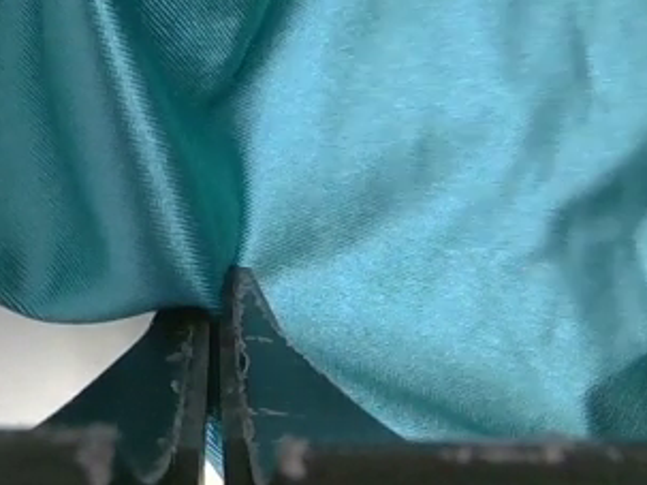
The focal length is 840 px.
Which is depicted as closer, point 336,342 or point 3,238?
point 3,238

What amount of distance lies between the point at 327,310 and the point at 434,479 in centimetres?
12.5

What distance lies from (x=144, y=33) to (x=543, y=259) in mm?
95

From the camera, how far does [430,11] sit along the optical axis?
0.516ft

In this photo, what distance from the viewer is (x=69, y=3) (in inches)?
4.43

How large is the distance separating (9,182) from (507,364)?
0.105 meters

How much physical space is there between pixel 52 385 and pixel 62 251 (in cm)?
4.0

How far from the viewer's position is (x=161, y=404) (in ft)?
0.281

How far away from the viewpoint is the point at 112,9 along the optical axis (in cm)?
11.4

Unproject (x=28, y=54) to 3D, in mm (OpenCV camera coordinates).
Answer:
(-44, -28, 118)

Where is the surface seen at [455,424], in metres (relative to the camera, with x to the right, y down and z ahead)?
(0.026, 0.037, 0.176)

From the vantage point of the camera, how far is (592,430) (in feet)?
0.616

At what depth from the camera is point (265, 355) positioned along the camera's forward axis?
3.98 inches

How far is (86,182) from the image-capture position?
0.397 ft

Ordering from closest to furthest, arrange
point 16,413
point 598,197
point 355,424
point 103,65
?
point 355,424 < point 103,65 < point 16,413 < point 598,197

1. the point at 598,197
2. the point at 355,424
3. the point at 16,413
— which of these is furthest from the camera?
the point at 598,197

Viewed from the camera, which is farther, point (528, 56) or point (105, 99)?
point (528, 56)

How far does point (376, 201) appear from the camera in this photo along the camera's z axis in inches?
6.23

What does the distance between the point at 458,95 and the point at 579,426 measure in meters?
0.077

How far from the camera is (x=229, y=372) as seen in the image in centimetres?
9.6

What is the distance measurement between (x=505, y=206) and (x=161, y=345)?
0.293ft

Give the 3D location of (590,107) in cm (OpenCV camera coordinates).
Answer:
(5.4, -2.8, 17.5)

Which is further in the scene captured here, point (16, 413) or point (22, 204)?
point (16, 413)
